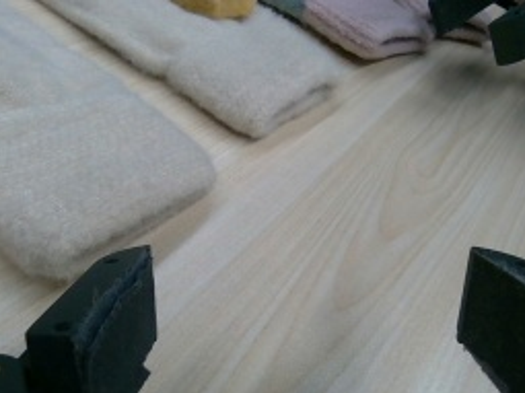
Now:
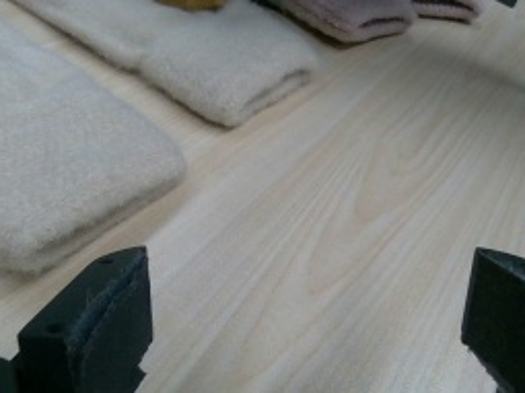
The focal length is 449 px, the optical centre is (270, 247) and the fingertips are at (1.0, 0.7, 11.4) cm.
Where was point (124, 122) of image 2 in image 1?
[156, 129]
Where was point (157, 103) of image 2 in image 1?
[183, 111]
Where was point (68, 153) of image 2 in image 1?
[102, 158]
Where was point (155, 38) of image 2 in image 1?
[183, 45]
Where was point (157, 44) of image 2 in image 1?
[185, 51]
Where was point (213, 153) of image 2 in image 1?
[239, 164]
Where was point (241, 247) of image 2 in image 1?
[269, 261]
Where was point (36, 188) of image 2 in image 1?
[72, 193]
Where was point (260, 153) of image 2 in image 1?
[285, 166]
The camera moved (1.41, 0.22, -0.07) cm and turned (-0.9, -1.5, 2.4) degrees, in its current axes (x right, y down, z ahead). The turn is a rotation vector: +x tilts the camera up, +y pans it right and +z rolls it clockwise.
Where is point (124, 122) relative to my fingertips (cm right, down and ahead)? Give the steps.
Match in image 1: (156, 129)
Lens distortion: small
Corrected for the turn = (156, 129) rotated by (0.9, 1.5, -2.4) degrees = (163, 127)
Disparity in x = 163 - 124 = 39 px
Pixels from centre = 163 - 270 = -107 px
Depth = (focal length * move right - pixels from centre * move ahead) / disparity = (449 * 1.41 - (-107) * (-0.07)) / 39 = (633.09 - 7.49) / 39 = 625.6 / 39 = 16.0 cm
Right of the camera = (x - centre x) * depth / focal length = (124 - 270) * 16.0 / 449 = -5.2 cm
Down from the camera = (y - centre y) * depth / focal length = (122 - 247) * 16.0 / 449 = -4.5 cm
From the fingertips = (right, down, depth) - fingertips = (-5.2, -4.5, 16.0) - (1.0, 0.7, 11.4) = (-6.2, -5.2, 4.6) cm
Between the fingers? no
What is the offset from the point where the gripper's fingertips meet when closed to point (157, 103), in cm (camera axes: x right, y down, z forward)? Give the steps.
Match in image 1: (183, 111)
Lens distortion: small
Corrected for the turn = (183, 111) rotated by (0.9, 1.5, -2.4) degrees = (189, 107)
Disparity in x = 189 - 157 = 32 px
Pixels from centre = 189 - 270 = -81 px
Depth = (focal length * move right - pixels from centre * move ahead) / disparity = (449 * 1.41 - (-81) * (-0.07)) / 32 = (633.09 - 5.67) / 32 = 627.42 / 32 = 19.6 cm
Right of the camera = (x - centre x) * depth / focal length = (157 - 270) * 19.6 / 449 = -4.9 cm
Down from the camera = (y - centre y) * depth / focal length = (103 - 247) * 19.6 / 449 = -6.3 cm
From the fingertips = (right, down, depth) - fingertips = (-4.9, -6.3, 19.6) - (1.0, 0.7, 11.4) = (-5.9, -7.0, 8.2) cm
Between the fingers? no
